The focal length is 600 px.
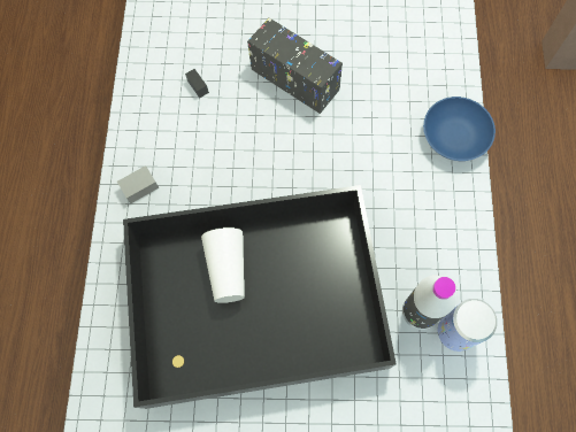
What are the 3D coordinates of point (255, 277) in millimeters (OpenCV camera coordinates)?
(-55, 106, 1044)

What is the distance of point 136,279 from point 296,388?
0.318 meters

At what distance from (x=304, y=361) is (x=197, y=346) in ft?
0.587

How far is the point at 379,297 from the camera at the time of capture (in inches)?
37.57

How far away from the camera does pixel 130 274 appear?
38.48 inches

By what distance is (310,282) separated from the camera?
1.039m

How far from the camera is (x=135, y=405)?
0.911 metres

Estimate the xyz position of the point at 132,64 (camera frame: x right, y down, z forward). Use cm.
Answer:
(-30.5, -29.7, 119.4)

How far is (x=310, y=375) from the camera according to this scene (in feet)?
3.012

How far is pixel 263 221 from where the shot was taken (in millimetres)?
1077

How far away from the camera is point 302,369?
3.252ft

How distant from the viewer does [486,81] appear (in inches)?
80.09

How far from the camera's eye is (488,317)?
89.2 centimetres

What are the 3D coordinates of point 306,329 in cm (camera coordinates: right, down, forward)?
(3.1, 19.0, 101.2)

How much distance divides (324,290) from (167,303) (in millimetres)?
269

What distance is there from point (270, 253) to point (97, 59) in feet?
4.449

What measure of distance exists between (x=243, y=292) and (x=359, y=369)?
0.737 feet

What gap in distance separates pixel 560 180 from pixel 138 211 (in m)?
1.409
